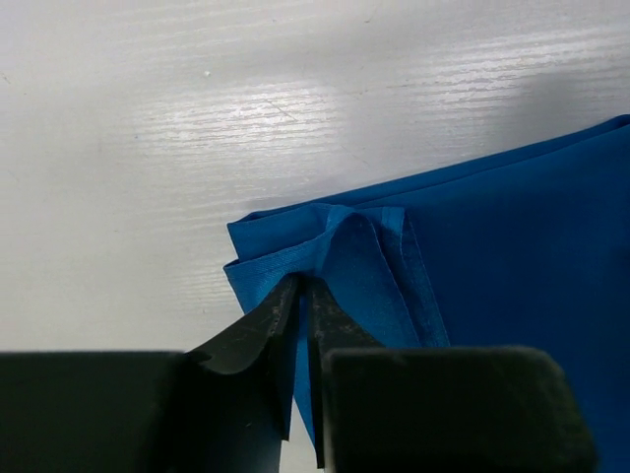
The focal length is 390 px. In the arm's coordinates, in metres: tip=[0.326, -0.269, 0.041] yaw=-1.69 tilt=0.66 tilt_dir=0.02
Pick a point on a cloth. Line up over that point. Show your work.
Cloth: pixel (502, 248)
Where the gripper would land: (303, 281)
Gap right in the picture ≈ 0.080 m
Gap up in the picture ≈ 0.010 m
Picture right, in the arm's axes = (cos(yaw), sin(yaw)) = (cos(-1.69), sin(-1.69)) = (-0.119, -0.993)
Picture up, in the arm's axes = (-sin(yaw), cos(yaw)) = (0.993, -0.119)
Move = gap right × picture right + gap up × picture up = 0.080 × (-0.119, -0.993) + 0.010 × (0.993, -0.119) = (0.000, -0.081) m
Goal = tip + move = (0.326, -0.269) + (0.000, -0.081) = (0.326, -0.350) m
Length of the move = √(0.000² + (-0.081)²) = 0.081 m
Lined up before moving (within 0.02 m)? 0.081 ≥ 0.02, so no
